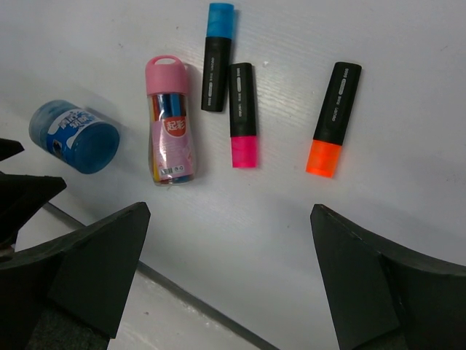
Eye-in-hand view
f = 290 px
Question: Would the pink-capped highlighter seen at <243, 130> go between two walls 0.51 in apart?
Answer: no

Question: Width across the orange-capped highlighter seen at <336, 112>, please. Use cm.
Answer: 2.5

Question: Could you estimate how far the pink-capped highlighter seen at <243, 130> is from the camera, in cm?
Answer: 28.7

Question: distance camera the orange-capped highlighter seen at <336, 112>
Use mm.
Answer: 258

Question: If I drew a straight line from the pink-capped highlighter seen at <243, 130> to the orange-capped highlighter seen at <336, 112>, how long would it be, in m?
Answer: 0.089

